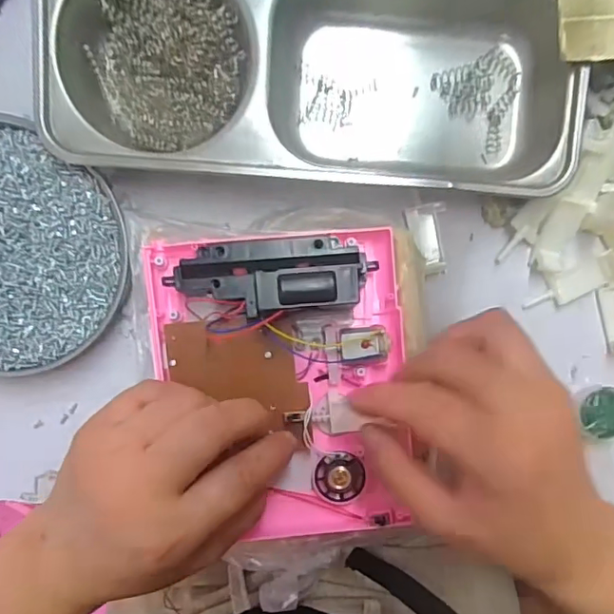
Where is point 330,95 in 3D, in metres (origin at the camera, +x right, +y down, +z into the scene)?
(0.015, -0.115, 0.335)

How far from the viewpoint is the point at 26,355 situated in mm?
310

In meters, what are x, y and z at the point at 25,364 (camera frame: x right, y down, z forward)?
(-0.158, 0.037, 0.311)

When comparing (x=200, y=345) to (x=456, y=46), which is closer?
(x=200, y=345)

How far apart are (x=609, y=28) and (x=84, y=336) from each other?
0.322 m

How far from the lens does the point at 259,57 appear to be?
309 millimetres

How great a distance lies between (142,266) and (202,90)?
0.100 meters

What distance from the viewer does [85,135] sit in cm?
30.5

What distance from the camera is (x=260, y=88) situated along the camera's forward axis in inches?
12.21

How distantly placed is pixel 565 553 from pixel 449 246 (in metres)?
0.189

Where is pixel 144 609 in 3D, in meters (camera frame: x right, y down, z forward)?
(-0.127, 0.241, 0.395)

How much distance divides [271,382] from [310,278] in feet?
0.206

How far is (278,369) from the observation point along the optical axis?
11.46 inches

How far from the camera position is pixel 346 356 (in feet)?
0.936

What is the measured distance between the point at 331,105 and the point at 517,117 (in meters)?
0.109

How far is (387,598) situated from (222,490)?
226 mm

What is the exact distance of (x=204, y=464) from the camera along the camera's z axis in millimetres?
226

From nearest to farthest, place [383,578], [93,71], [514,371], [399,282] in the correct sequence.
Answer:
[514,371] < [399,282] < [93,71] < [383,578]

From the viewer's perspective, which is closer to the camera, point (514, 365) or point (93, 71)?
point (514, 365)

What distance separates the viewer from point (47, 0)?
0.301 meters

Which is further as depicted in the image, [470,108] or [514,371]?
[470,108]

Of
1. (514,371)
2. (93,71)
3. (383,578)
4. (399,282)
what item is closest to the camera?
(514,371)

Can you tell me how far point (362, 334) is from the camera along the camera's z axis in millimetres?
285
